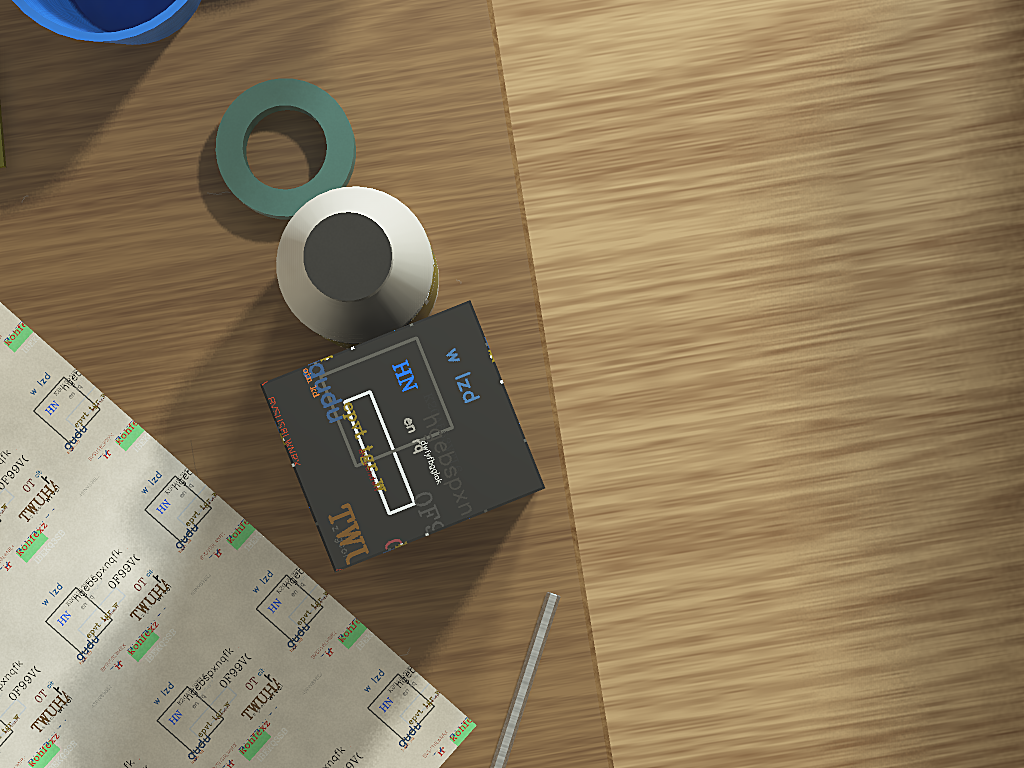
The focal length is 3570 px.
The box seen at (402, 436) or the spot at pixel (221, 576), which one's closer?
The box seen at (402, 436)
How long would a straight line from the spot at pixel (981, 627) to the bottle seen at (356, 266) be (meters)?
1.02 m
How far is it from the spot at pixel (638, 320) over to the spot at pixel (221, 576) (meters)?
0.82 m
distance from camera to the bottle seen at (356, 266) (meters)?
1.20 m
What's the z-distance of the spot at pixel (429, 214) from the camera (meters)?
1.37 m
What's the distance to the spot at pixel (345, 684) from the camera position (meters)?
1.37 m
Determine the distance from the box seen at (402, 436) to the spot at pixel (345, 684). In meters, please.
0.22 m
